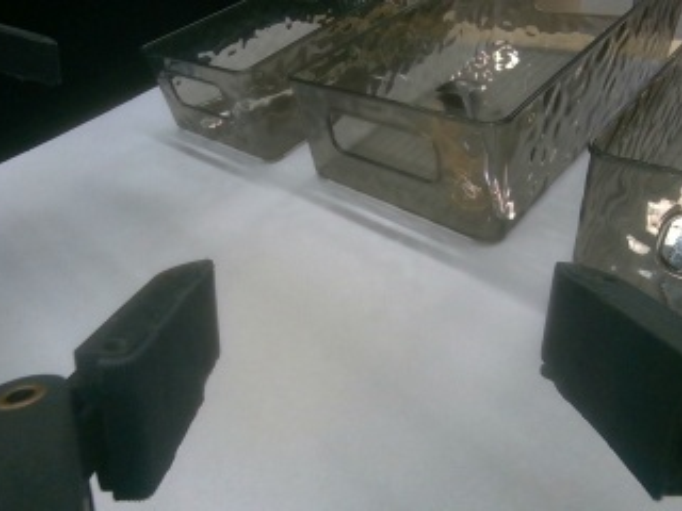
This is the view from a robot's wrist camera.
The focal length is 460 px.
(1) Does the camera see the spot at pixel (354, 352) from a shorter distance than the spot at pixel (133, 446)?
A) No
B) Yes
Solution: A
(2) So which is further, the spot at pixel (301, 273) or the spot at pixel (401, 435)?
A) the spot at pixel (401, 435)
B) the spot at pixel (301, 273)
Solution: B
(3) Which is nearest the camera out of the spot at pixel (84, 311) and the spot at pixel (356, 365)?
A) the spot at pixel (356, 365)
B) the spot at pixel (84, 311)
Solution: A
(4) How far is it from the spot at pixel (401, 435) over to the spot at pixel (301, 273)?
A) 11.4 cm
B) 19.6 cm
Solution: A
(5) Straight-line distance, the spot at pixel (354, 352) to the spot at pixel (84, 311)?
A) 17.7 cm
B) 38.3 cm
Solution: A
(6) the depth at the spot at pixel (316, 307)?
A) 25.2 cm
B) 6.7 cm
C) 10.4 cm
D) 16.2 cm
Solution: A
